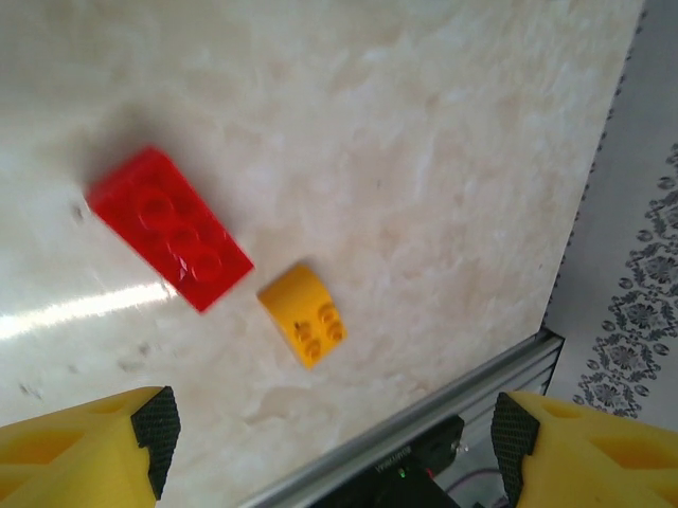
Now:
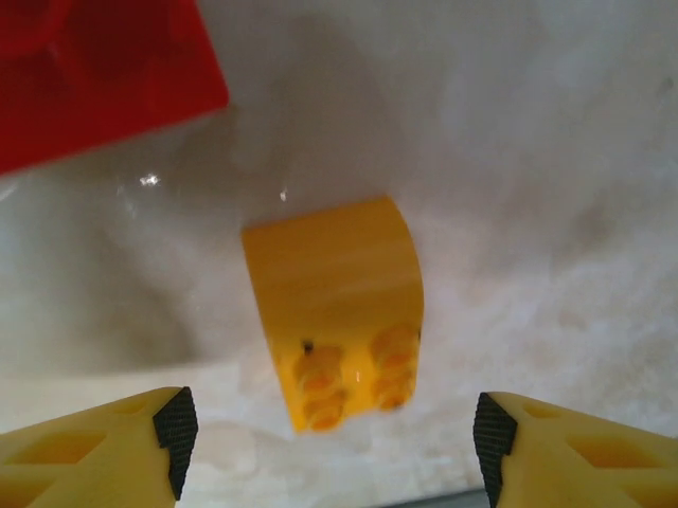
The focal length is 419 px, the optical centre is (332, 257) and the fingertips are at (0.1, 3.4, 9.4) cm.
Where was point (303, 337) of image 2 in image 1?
[293, 321]
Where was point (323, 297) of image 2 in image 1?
[294, 306]
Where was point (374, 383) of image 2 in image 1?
[326, 331]
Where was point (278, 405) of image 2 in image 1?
[296, 368]
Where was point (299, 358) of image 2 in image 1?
[295, 330]
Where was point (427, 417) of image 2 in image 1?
[371, 351]
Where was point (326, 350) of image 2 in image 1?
[303, 324]
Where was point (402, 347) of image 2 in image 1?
[328, 312]
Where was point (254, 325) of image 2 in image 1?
[273, 331]
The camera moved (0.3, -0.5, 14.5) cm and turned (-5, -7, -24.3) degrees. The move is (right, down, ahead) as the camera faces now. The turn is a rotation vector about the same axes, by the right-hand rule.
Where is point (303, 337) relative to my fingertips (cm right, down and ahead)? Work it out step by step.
Match in image 1: (293, 321)
Lens distortion: small
Without the rotation = (293, 321) rotated by (5, 7, 24.3) degrees = (328, 274)
Shift in y = 274 - 337 = -63 px
Pixels from centre = 274 - 257 = 17 px
Depth = (focal length * move down - pixels from centre * move ahead) / shift = (419 * (-0.5) - 17 * 14.5) / (-63) = (-209.5 - 246.5) / (-63) = -456 / (-63) = 7.2 cm
Right of the camera = (x - centre x) * depth / focal length = (303 - 332) * 7.2 / 419 = -0.5 cm
Down from the camera = (y - centre y) * depth / focal length = (337 - 257) * 7.2 / 419 = 1.4 cm
Offset = (right, down, depth) - fingertips = (-0.5, 1.4, 7.2) - (0.1, 3.4, 9.4) = (-0.6, -2.0, -2.2) cm
Between the fingers? no
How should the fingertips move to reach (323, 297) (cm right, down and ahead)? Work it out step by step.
Match in image 1: (294, 306)
Lens distortion: small
Without the rotation = (294, 306) rotated by (5, 7, 24.3) degrees = (335, 261)
Shift in y = 261 - 297 = -36 px
Pixels from centre = 261 - 257 = 4 px
Depth = (focal length * move down - pixels from centre * move ahead) / shift = (419 * (-0.5) - 4 * 14.5) / (-36) = (-209.5 - 58) / (-36) = -267.5 / (-36) = 7.4 cm
Right of the camera = (x - centre x) * depth / focal length = (323 - 332) * 7.4 / 419 = -0.2 cm
Down from the camera = (y - centre y) * depth / focal length = (297 - 257) * 7.4 / 419 = 0.7 cm
Offset = (right, down, depth) - fingertips = (-0.2, 0.7, 7.4) - (0.1, 3.4, 9.4) = (-0.3, -2.7, -2.0) cm
Between the fingers? no
